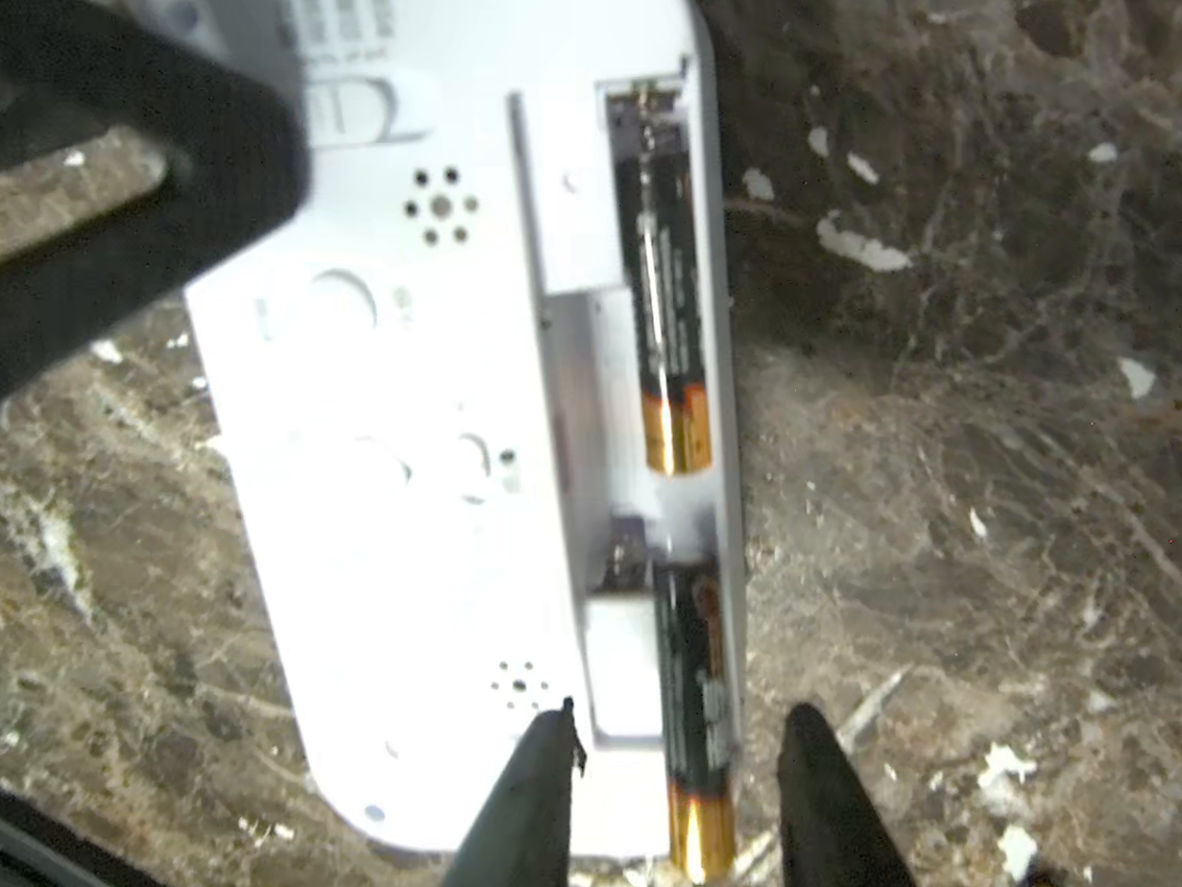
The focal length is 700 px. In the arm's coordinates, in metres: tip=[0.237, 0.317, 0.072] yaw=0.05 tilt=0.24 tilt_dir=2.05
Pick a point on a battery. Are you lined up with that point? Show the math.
Battery: pixel (685, 579)
Spot straight below the gripper: (678, 682)
Error right in the picture ≈ 0.001 m
Error up in the picture ≈ 0.014 m
Picture right, in the arm's axes = (cos(yaw), sin(yaw)) = (cos(0.05), sin(0.05)) = (0.999, 0.050)
Picture up, in the arm's axes = (-sin(yaw), cos(yaw)) = (-0.050, 0.999)
Move = error right * picture right + error up * picture up = 0.001 * (0.999, 0.050) + 0.014 * (-0.050, 0.999) = (0.000, 0.014) m
Goal = tip + move = (0.237, 0.317) + (0.000, 0.014) = (0.237, 0.331) m
Length of the move = sqrt(0.000^2 + 0.014^2) = 0.014 m
Lined up (within 0.02 m)? 0.014 < 0.02, so yes
